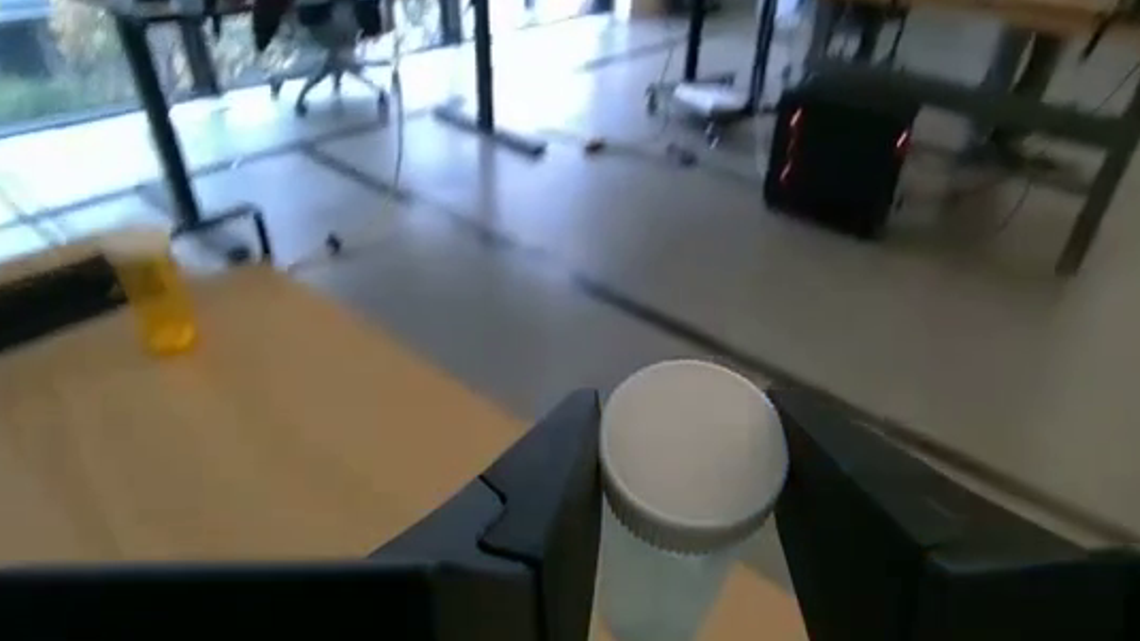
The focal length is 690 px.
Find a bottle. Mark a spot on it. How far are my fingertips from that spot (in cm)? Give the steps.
Where the fingertips would meet: at (692, 414), depth ~ 10.9 cm
Bottle: at (135, 245), depth ~ 30.6 cm
Forward = object depth - fingertip depth = 30.6 - 10.9 = 19.7 cm
Right of the fingertips ~ -23.0 cm
Down from the fingertips ~ -4.1 cm
Distance = sqrt(forward**2 + right**2 + down**2) = sqrt(19.7**2 + (-23.0)**2 + (-4.1)**2) = 30.6 cm
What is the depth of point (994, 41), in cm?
303.5
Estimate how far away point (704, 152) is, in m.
3.289
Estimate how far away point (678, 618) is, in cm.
11.6
